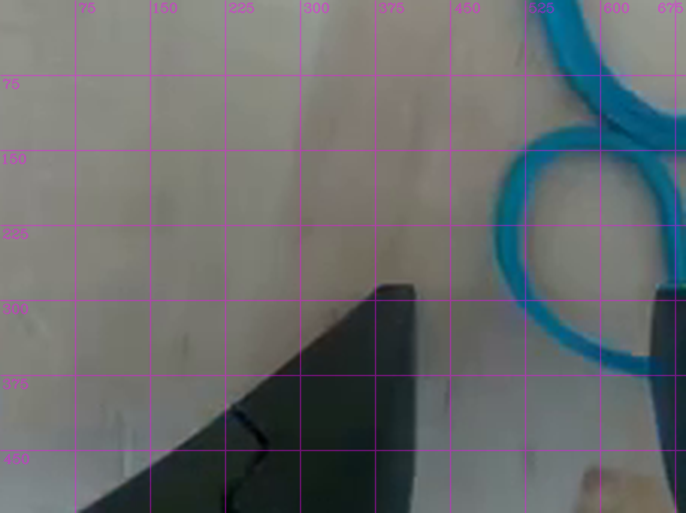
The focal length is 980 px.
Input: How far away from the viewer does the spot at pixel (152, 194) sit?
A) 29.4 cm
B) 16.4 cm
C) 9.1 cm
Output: C
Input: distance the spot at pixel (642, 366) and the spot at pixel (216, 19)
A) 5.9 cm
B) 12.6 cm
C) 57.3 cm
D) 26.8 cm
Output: A
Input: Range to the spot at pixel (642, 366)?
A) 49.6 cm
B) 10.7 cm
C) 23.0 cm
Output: B
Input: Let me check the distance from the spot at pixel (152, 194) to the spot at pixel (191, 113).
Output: 0.8 cm
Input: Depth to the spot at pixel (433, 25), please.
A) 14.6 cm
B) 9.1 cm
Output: B
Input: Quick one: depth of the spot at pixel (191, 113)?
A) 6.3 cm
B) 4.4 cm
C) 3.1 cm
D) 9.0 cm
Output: D
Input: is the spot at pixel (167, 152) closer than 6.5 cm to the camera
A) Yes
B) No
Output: B
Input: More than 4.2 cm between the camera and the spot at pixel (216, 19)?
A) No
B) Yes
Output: B
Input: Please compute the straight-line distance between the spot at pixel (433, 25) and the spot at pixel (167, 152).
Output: 2.7 cm
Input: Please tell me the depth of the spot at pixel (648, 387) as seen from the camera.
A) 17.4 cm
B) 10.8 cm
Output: B
